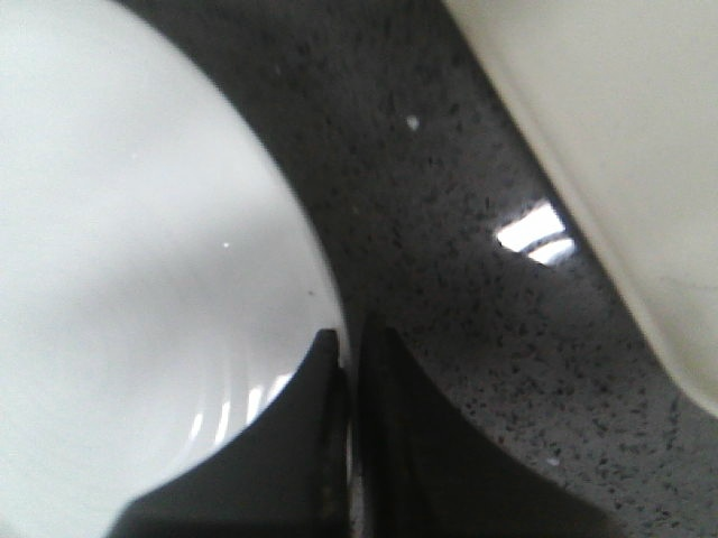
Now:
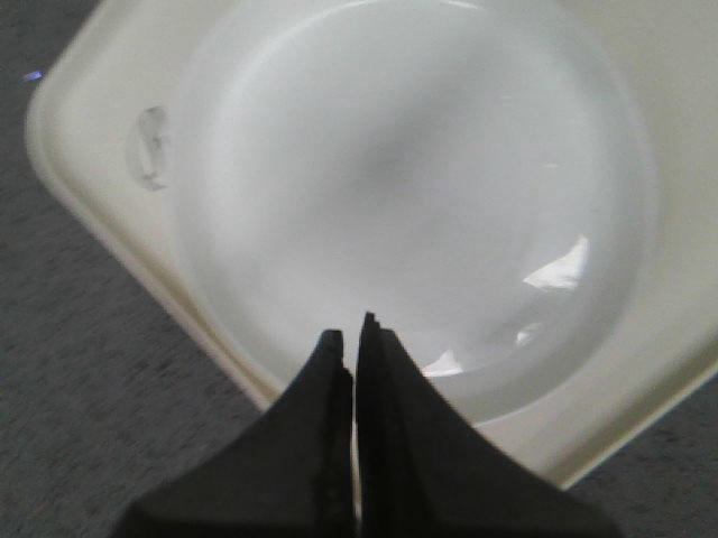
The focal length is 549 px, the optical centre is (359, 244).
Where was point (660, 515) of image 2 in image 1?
out of view
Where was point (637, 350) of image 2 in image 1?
out of view
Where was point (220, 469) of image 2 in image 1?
on the gripper
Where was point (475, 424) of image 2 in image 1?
out of view
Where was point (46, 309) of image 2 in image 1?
out of view
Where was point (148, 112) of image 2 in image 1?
out of view
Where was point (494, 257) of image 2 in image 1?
out of view
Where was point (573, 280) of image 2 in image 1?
out of view
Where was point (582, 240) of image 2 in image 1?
out of view
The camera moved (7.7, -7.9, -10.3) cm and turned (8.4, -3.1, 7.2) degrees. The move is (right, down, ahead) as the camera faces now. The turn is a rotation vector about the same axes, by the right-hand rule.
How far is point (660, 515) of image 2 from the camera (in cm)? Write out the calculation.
Match in image 1: out of view, so can't triangulate
Depth by eye ≈ 21.4 cm
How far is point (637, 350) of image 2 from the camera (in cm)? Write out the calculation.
Match in image 1: out of view, so can't triangulate
Depth by eye ≈ 21.5 cm
